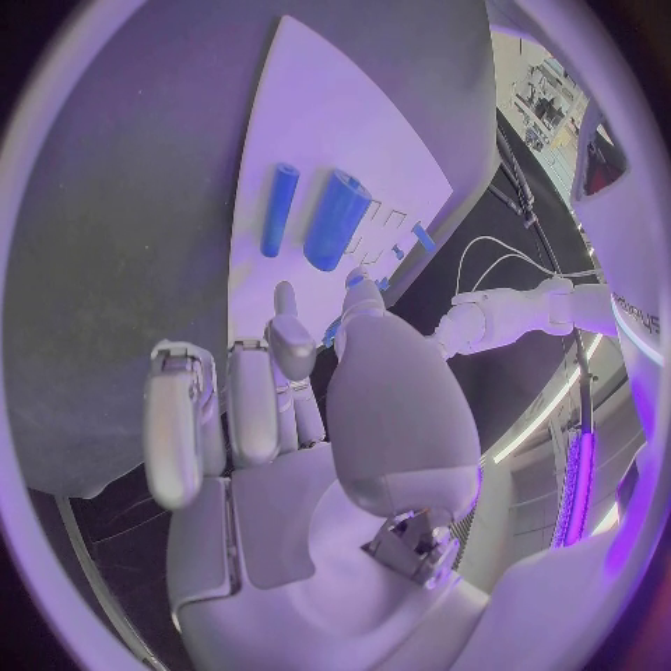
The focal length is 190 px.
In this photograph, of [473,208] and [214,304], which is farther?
[473,208]

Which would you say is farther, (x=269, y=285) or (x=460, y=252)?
(x=460, y=252)

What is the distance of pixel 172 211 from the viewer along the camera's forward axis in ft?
0.228

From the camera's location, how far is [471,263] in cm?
58.6

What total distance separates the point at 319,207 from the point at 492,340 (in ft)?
1.391

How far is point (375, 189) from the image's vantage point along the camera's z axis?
156 millimetres

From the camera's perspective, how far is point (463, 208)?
43.4 centimetres

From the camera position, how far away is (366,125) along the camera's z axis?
0.098m

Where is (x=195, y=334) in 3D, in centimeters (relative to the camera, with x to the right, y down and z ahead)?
(-11.9, 0.0, 14.5)

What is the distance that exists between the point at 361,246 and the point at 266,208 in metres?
0.116

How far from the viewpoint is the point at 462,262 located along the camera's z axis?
609mm

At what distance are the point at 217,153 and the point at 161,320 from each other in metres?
0.102

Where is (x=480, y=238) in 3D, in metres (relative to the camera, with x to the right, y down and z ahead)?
(0.572, -0.292, 0.540)

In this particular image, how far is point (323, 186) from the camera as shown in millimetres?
121

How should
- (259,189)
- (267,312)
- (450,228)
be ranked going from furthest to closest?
1. (450,228)
2. (267,312)
3. (259,189)

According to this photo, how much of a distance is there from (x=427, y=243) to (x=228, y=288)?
281 millimetres

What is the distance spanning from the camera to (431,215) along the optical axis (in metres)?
0.299

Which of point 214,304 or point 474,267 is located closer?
point 214,304

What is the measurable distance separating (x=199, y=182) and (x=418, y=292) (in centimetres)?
82.6

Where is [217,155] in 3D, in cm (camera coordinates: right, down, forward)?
(-5.5, -7.1, 6.7)

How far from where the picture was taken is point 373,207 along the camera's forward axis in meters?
0.157

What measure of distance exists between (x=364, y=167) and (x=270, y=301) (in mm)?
133

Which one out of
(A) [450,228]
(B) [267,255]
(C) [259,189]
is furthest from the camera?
(A) [450,228]
